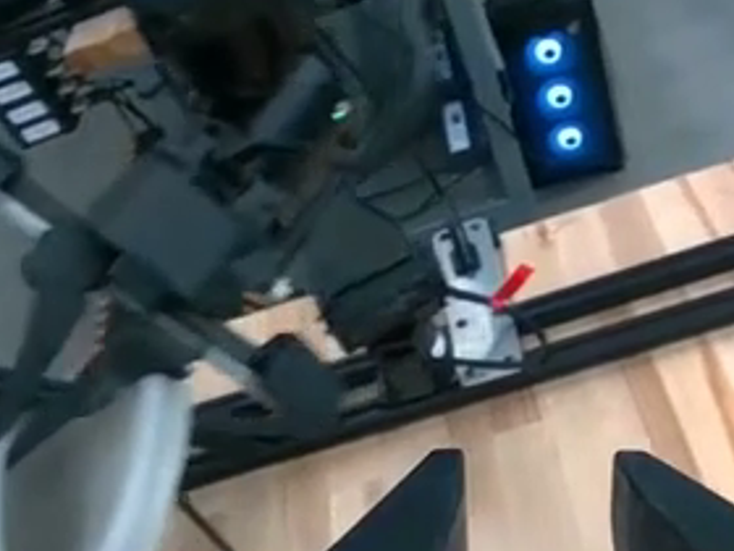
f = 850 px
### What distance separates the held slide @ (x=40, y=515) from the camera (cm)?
35.3 cm

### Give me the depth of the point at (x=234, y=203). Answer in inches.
13.0 in

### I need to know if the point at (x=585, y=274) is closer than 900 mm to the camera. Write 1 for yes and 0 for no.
1

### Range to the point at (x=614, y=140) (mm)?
2021 mm

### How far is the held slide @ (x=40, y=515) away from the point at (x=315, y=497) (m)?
0.321 m

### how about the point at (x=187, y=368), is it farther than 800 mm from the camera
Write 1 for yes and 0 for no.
0

